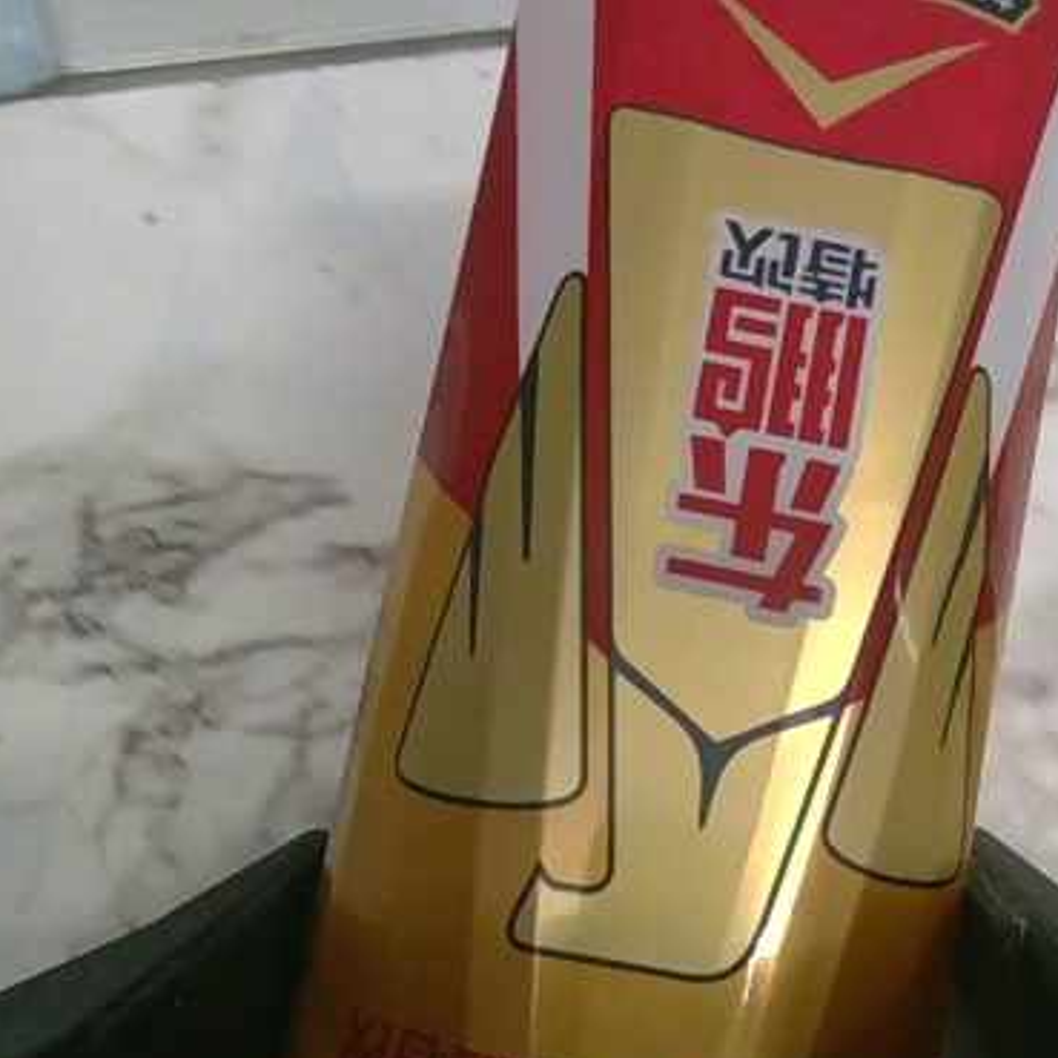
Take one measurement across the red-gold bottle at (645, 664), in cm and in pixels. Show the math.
True span ≈ 5.8 cm
Opposite edges: (383, 621), (985, 721)
Span in the image = √((985 - 383)² + (721 - 621)²) = 610 px
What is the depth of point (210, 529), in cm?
19.1
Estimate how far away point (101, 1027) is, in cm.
8.8
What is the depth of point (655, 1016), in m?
0.106
